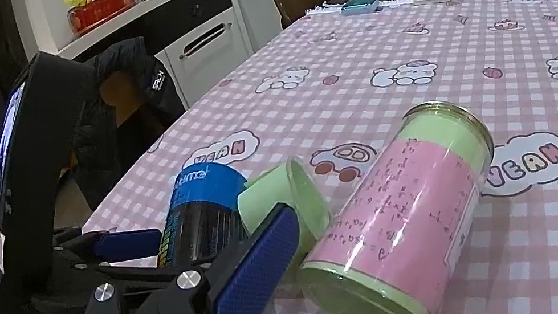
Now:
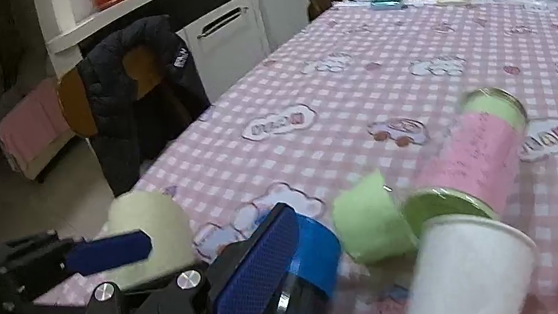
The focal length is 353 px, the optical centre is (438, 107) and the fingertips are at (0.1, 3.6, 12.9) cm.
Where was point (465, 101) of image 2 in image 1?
[405, 123]
